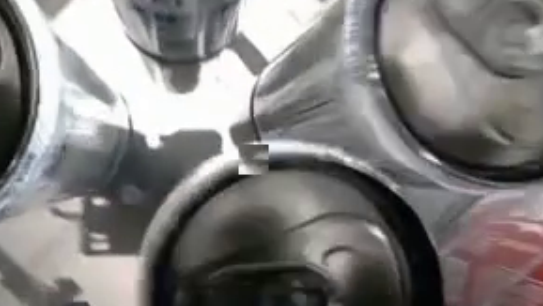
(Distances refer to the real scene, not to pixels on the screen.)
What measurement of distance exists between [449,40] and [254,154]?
4.0cm

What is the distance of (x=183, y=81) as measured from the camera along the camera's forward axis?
10.52 inches

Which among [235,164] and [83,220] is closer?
[235,164]

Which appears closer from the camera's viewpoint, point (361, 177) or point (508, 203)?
point (361, 177)

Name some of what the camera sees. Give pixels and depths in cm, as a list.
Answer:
- dark can [294, 291]: 10.3 cm

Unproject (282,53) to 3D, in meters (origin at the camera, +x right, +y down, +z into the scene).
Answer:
(0.004, -0.042, 0.272)

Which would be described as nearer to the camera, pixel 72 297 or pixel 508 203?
pixel 72 297

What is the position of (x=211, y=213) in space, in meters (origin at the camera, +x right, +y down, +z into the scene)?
(-0.010, 0.010, 0.103)

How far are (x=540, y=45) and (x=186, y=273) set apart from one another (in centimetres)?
7.3

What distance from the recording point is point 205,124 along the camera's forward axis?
268 millimetres

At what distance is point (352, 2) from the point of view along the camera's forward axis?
0.375ft

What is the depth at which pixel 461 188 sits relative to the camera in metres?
0.119

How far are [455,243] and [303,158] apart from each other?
195 millimetres

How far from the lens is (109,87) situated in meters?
0.262

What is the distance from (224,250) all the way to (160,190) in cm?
16.7

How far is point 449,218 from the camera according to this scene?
0.283 m

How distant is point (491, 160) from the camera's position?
0.373 ft

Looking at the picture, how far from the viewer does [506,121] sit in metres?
0.114
